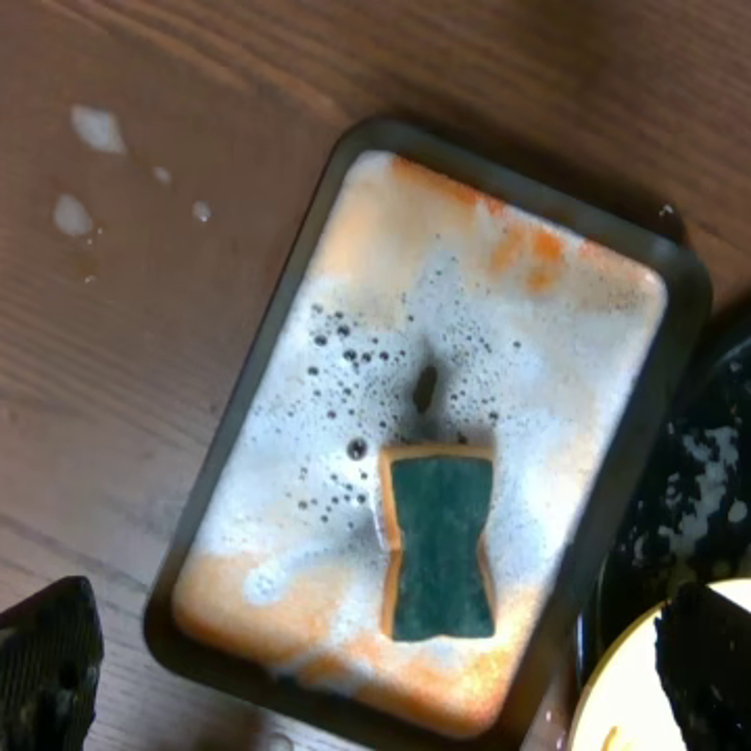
which way to nudge the arm for the soapy rectangular tray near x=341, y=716, left or right
Left.
what's the forward distance to the soapy rectangular tray from the fingertips along the gripper's axis
Report lengths in centimeters.
15.9 cm.
